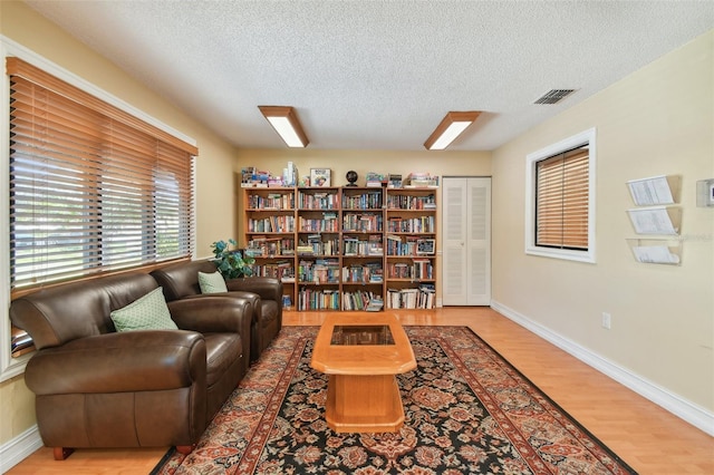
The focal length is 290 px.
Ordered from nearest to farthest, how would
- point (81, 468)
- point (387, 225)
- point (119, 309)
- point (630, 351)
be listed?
point (81, 468)
point (119, 309)
point (630, 351)
point (387, 225)

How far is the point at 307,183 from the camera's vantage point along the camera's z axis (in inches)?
173

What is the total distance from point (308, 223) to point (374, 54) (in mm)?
2752

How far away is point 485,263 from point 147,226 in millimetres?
4420

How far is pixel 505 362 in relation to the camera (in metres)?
2.66

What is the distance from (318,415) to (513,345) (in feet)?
7.38

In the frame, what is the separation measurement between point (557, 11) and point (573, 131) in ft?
5.35

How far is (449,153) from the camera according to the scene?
181 inches

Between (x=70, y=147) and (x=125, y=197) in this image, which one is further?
(x=125, y=197)

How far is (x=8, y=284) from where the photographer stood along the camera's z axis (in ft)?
4.93

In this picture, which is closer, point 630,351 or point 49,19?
point 49,19

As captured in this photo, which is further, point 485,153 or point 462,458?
point 485,153

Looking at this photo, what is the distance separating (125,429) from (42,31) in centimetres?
231

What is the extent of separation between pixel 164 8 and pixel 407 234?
3.70m

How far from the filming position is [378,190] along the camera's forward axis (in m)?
4.50

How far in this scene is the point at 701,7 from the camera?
5.33ft

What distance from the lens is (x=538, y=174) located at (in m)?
3.59

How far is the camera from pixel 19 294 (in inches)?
61.5

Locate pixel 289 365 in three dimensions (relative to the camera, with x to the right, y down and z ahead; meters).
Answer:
(-0.61, 1.15, 2.61)

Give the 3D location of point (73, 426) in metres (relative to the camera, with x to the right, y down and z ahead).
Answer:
(-1.45, 0.96, 1.48)

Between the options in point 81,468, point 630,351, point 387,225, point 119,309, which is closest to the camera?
point 81,468

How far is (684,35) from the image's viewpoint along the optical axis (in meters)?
1.86

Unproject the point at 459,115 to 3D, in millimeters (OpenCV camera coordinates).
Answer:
(1086, -1300, 3094)
